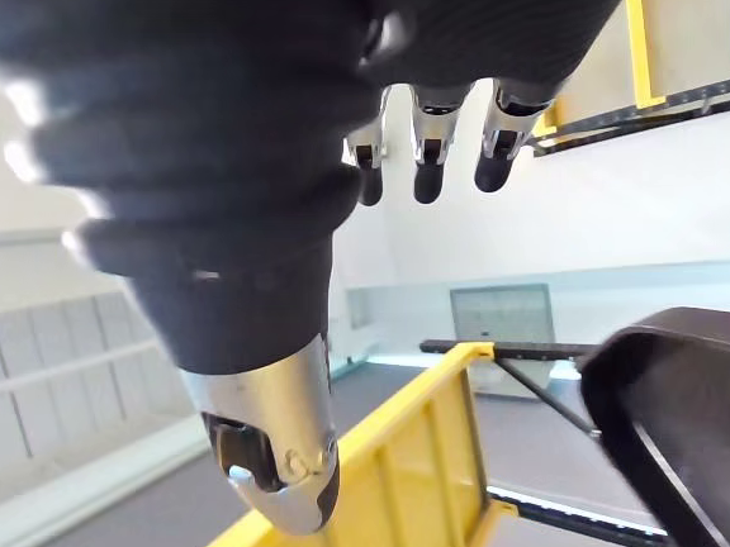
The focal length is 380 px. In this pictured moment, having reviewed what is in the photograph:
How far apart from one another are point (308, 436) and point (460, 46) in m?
0.072

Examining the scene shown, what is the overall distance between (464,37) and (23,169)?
61 millimetres

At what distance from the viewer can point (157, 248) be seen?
0.050 metres

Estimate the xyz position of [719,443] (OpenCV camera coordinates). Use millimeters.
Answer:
(208, 100, 217)

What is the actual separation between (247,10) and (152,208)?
0.083 ft

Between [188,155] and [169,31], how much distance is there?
0.040 ft

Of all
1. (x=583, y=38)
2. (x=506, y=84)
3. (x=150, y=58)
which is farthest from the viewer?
(x=506, y=84)

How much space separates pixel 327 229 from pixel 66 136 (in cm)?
3.3

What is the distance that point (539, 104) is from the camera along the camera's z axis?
121 millimetres

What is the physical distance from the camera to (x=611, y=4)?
6.1cm

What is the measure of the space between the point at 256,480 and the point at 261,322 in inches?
1.22

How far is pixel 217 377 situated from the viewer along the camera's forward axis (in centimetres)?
6.2

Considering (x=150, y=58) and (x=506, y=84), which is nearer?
(x=150, y=58)

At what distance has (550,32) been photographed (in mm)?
63

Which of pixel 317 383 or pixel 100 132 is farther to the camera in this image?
pixel 317 383

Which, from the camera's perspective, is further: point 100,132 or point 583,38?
point 583,38

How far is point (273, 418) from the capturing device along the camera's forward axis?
67 millimetres

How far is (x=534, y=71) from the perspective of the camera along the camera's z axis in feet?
0.231

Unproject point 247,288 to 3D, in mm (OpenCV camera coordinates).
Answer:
(-17, 2, 57)

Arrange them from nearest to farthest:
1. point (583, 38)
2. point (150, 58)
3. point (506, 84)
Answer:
point (150, 58) → point (583, 38) → point (506, 84)

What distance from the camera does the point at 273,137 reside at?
0.160 ft

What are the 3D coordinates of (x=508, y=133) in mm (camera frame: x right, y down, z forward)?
(58, -56, 155)

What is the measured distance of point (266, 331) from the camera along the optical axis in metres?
0.062
